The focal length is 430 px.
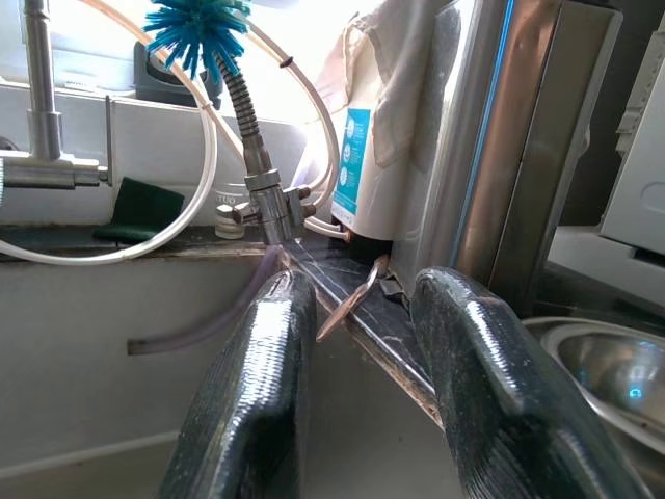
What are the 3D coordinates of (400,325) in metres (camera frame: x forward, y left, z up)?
(0.312, -0.049, -0.059)

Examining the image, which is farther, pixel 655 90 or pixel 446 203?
pixel 655 90

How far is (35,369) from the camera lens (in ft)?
1.266

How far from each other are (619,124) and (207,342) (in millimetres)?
593

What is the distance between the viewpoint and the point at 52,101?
337mm

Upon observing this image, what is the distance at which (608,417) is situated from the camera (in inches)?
6.89

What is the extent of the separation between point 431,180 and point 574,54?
12.6 cm

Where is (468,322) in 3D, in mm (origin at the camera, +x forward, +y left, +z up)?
(72, -23, -13)

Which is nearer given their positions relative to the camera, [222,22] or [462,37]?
[222,22]

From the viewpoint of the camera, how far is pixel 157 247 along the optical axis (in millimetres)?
403

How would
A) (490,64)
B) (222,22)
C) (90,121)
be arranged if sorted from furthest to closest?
(90,121) → (490,64) → (222,22)

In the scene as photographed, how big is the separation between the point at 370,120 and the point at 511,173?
142 millimetres

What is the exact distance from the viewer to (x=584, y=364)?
23.0cm

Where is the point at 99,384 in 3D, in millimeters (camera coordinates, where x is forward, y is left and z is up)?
(416, 239, -138)

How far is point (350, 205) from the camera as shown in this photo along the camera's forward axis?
0.434m

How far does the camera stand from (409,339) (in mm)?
296

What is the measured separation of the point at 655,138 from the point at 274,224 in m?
0.479

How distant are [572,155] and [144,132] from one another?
384mm

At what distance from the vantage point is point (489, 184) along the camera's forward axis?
299 millimetres

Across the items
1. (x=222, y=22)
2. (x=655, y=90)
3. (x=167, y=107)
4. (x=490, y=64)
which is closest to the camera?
(x=222, y=22)

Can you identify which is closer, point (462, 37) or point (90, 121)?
point (462, 37)

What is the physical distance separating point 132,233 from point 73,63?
0.644 ft

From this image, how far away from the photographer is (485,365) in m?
0.064
